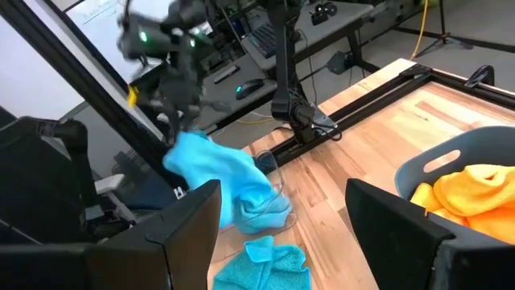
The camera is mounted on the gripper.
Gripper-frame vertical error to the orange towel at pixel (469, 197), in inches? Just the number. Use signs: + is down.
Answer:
4.8
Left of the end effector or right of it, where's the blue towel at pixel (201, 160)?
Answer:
left
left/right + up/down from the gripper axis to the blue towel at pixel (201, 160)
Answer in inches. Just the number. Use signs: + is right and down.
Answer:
(-4.9, 5.5)
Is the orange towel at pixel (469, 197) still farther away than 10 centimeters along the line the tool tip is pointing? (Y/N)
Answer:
Y
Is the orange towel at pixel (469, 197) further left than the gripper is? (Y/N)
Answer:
N
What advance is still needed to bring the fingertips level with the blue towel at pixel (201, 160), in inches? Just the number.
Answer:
13.5
